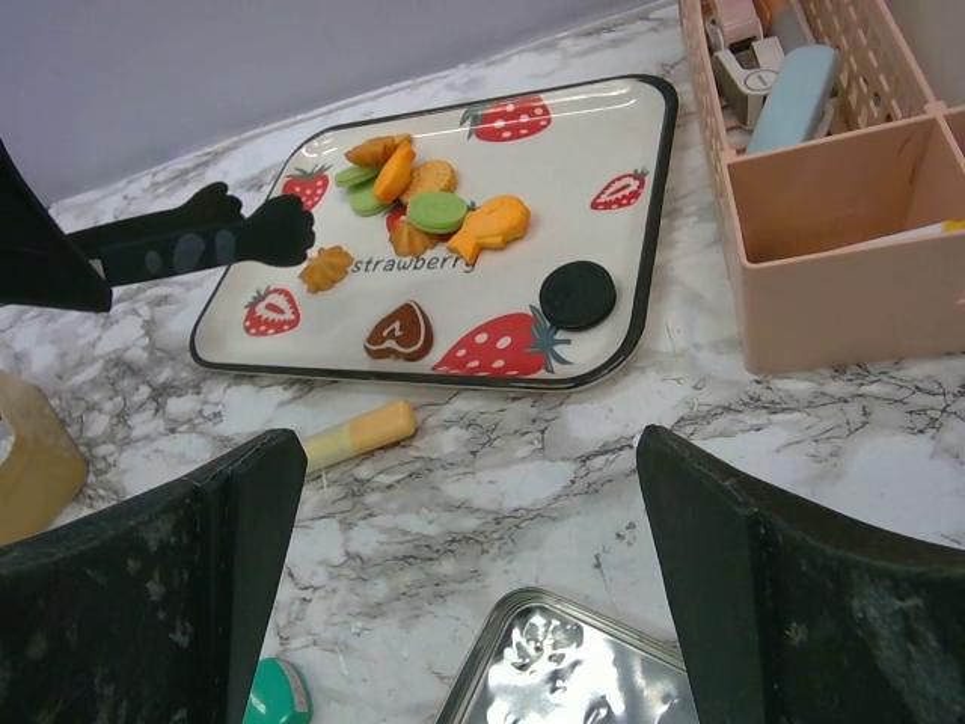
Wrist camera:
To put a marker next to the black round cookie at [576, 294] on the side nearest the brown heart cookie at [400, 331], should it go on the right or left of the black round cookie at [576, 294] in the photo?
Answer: left
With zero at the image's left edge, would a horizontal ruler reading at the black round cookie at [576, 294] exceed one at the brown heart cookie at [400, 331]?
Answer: yes
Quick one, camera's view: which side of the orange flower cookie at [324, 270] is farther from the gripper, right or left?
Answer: left
